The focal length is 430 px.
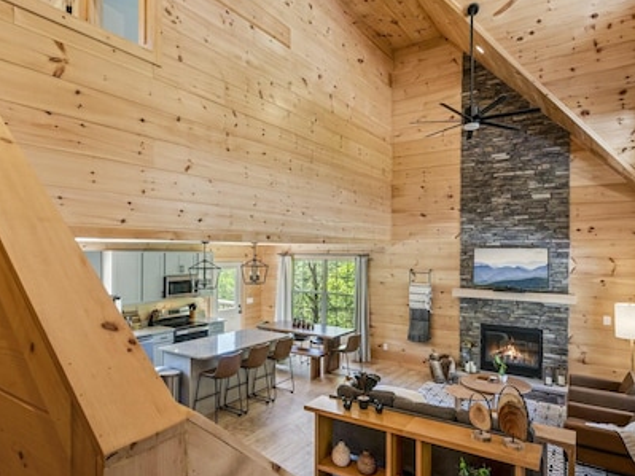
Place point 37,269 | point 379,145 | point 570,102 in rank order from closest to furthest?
1. point 37,269
2. point 570,102
3. point 379,145

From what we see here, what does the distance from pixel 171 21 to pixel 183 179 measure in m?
1.42

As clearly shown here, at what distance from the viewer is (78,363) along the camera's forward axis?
602 millimetres

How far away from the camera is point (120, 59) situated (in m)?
3.32

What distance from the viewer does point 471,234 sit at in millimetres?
8245

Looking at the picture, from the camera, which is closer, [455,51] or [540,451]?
[540,451]

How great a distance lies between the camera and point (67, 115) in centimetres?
299

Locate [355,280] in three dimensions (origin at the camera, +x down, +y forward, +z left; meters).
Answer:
(0.92, 9.33, -0.78)

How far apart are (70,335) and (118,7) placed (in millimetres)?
5536

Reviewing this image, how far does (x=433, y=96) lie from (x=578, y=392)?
552 cm

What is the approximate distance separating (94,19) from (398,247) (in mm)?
6495

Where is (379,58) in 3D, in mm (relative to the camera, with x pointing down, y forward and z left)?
(-3361, 8067, -1119)

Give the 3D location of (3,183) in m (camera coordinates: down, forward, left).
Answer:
(-0.11, 0.80, 0.62)

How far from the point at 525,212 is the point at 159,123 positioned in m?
6.57

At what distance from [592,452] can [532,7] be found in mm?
4676

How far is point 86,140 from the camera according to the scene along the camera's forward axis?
3.10m

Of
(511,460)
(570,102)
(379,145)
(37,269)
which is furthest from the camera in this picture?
(379,145)

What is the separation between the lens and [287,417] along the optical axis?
5995 millimetres

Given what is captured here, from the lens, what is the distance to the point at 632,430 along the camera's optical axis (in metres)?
4.38

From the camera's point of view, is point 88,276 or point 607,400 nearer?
point 88,276

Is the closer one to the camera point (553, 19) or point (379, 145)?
point (553, 19)

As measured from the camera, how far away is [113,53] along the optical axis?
10.8ft

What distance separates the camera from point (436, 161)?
8.43 metres
